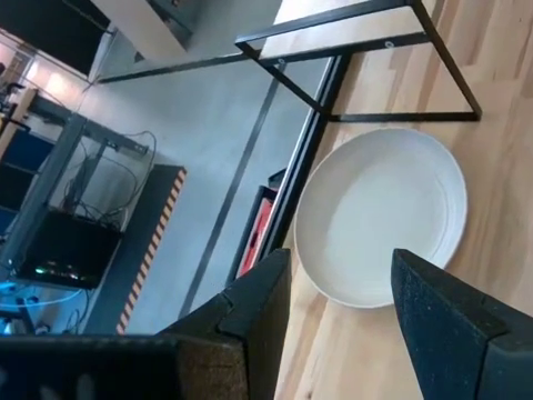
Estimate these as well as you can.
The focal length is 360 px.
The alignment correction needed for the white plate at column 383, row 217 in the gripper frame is 6.7 cm right and 9.6 cm down.
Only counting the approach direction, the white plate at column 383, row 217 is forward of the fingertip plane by 27.5 cm.
